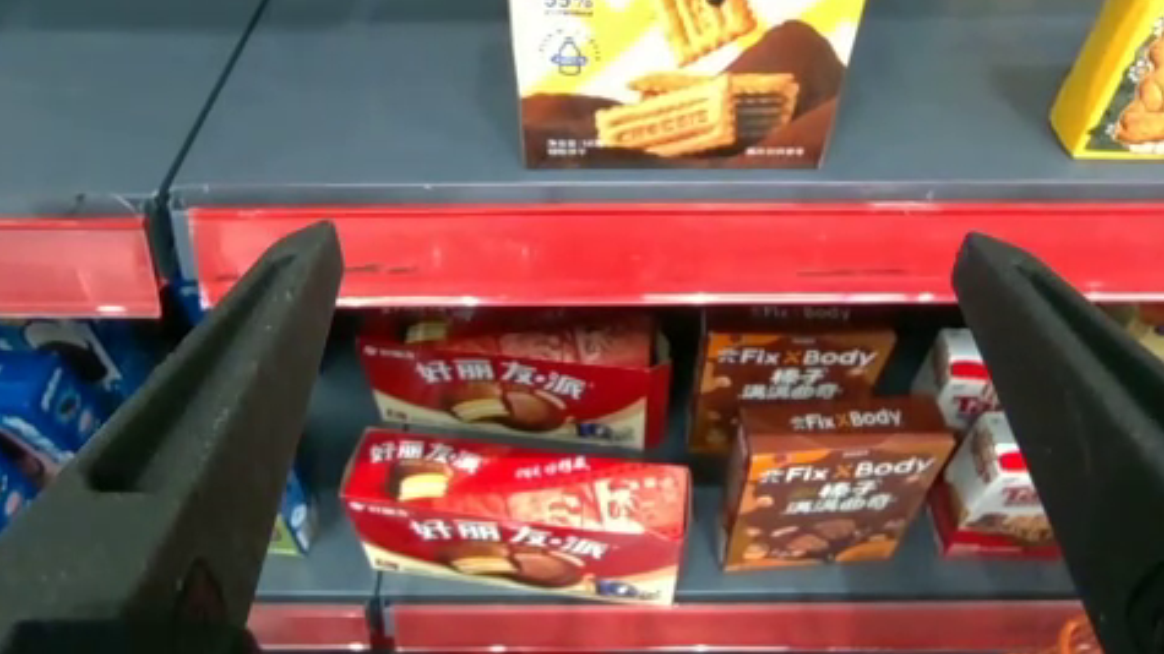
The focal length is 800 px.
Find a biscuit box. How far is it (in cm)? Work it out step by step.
Position in the image: (555, 522)
Endpoints: (340, 495), (683, 539)
Apparent size = √((683 - 340)² + (539 - 495)²) = 346 px
True size ≈ 22.4 cm
Depth = focal length × true size / apparent size = 800 × 22.4 / 346 = 51.8 cm
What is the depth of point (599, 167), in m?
0.28
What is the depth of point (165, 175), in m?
0.29
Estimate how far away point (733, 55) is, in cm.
25.3
